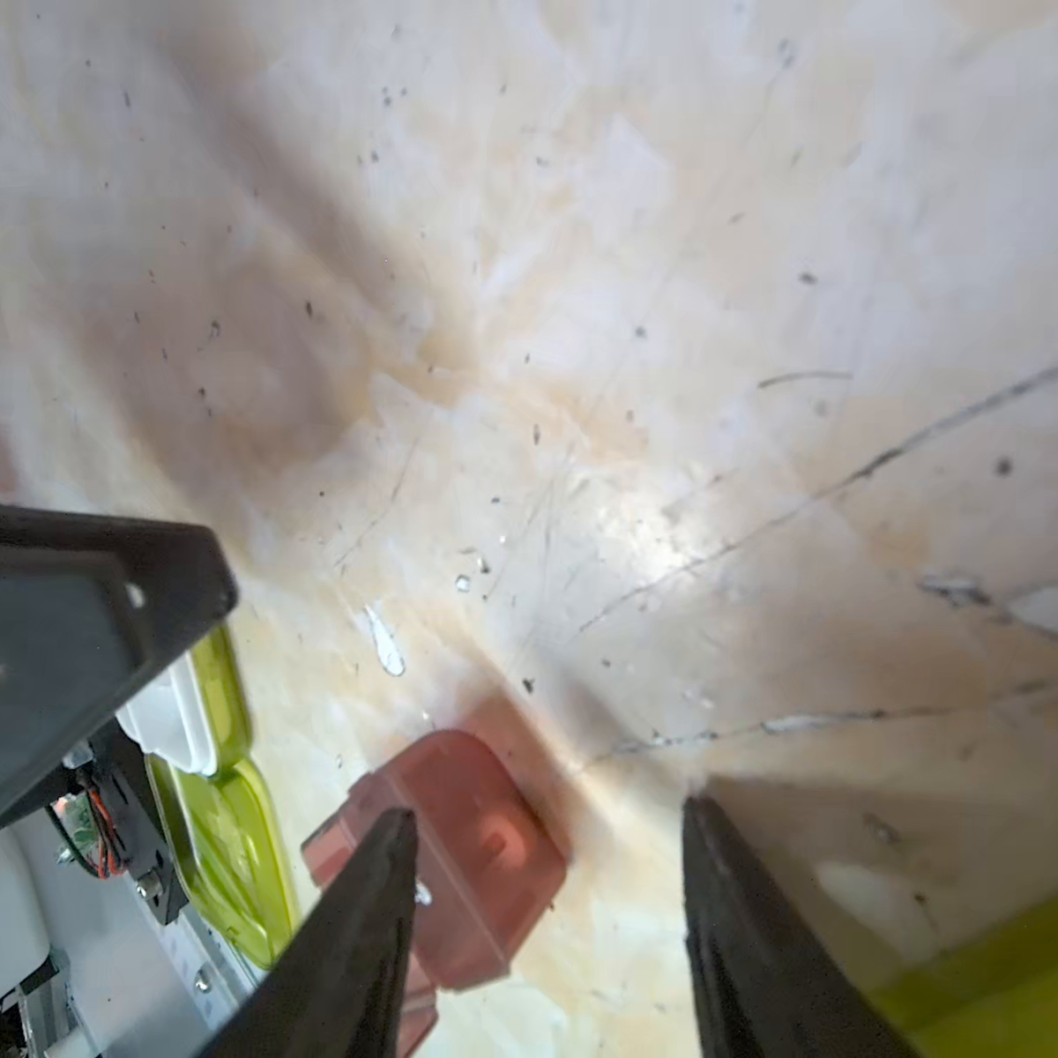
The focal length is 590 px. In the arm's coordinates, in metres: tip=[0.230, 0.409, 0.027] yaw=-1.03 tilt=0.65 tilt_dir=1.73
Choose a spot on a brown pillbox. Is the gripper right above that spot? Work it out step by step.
Brown pillbox: pixel (467, 826)
Spot straight below the gripper: (600, 795)
Offset right in the picture ≈ -0.019 m
Offset up in the picture ≈ -0.006 m
Picture right, in the arm's axes = (cos(yaw), sin(yaw)) = (cos(-1.03), sin(-1.03)) = (0.515, -0.857)
Picture up, in the arm's axes = (-sin(yaw), cos(yaw)) = (0.857, 0.515)
Move = offset right × picture right + offset up × picture up = -0.019 × (0.515, -0.857) + (-0.006) × (0.857, 0.515) = (-0.015, 0.013) m
New position = tip + move = (0.230, 0.409) + (-0.015, 0.013) = (0.215, 0.422) m
Distance to move = √((-0.015)² + 0.013²) = 0.01985 m
Lined up (within 0.02 m)? 0.01985 < 0.02, so yes
